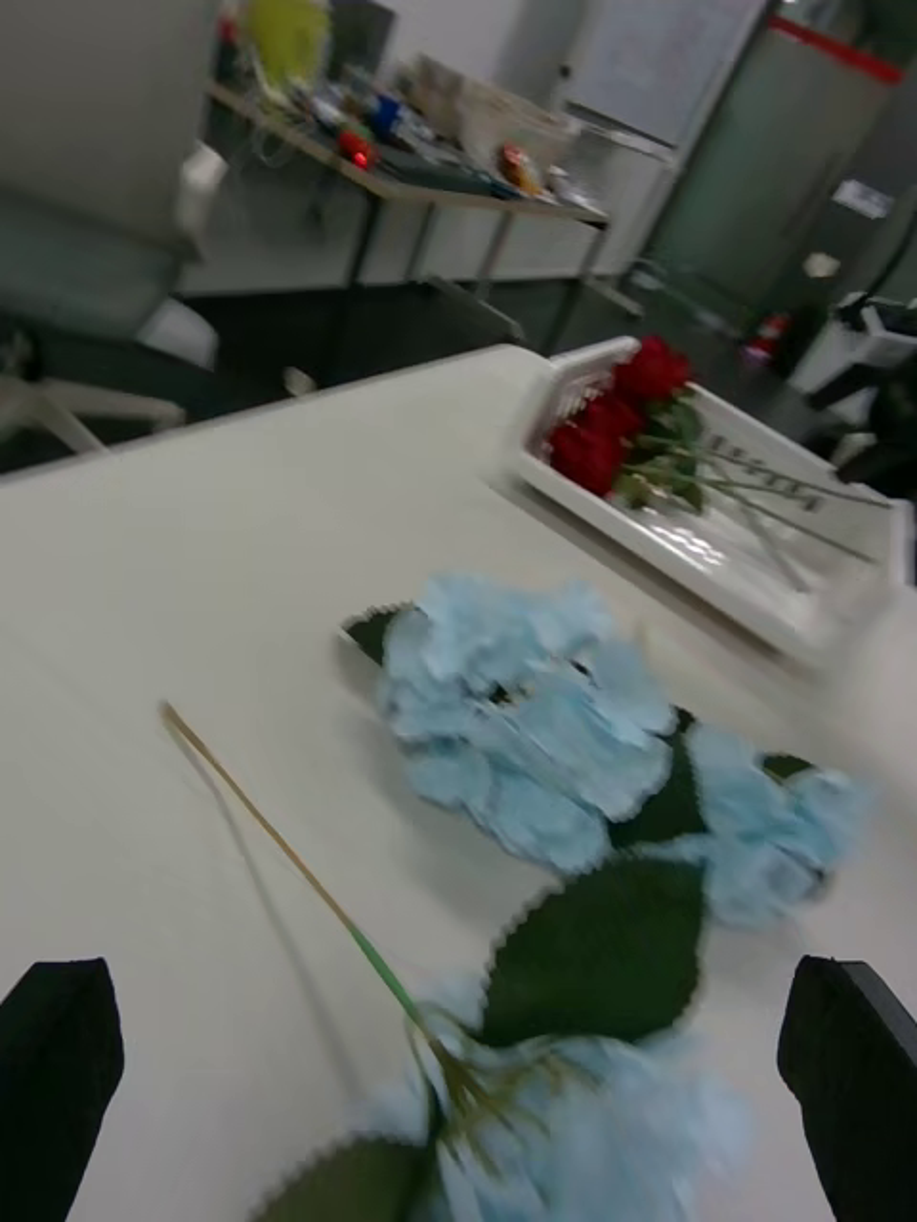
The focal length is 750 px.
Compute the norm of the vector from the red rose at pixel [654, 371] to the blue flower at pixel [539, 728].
roughly 51.2 cm

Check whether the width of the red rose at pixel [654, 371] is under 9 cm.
yes

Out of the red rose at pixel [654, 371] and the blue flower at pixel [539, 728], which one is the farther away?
the red rose

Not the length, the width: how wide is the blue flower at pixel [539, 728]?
roughly 16.7 cm

